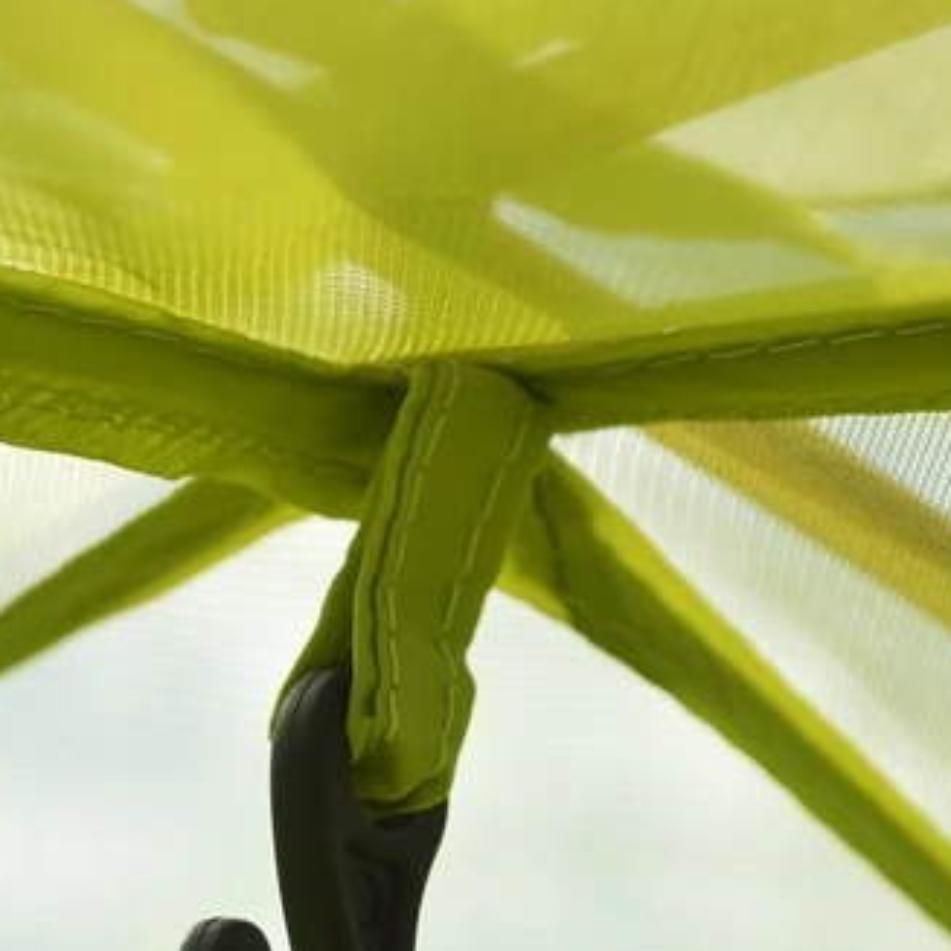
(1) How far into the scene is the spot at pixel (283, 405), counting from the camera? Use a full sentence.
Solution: The z-distance from the camera to the spot at pixel (283, 405) is 283mm.
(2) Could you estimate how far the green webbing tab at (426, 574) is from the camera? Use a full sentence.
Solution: Relative to the camera, the green webbing tab at (426, 574) sits at a depth of 273mm.
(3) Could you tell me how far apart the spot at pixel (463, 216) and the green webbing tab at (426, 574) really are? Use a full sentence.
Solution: As the crow flies, the spot at pixel (463, 216) to the green webbing tab at (426, 574) is 31mm.
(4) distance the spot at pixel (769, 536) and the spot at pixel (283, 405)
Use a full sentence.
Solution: From the spot at pixel (769, 536) to the spot at pixel (283, 405) it is 53mm.
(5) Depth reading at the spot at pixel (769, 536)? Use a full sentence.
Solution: In camera coordinates, the spot at pixel (769, 536) has a depth of 311mm.
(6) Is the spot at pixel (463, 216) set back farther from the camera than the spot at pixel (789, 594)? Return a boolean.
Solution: false
